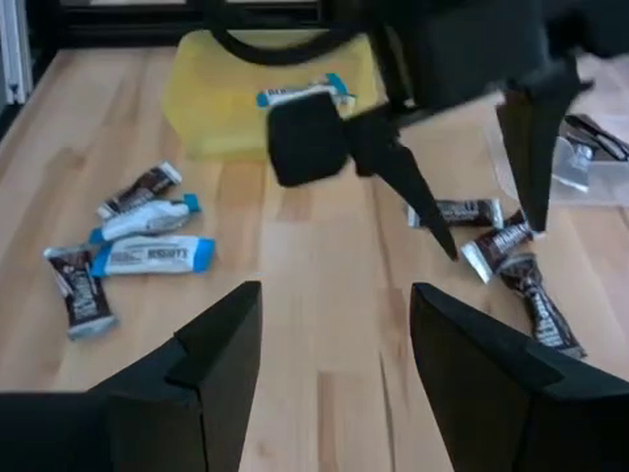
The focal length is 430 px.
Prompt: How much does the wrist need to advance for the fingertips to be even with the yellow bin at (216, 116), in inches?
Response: 11.0 inches or so.

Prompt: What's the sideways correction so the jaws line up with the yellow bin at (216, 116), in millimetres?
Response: Around 87 millimetres left.

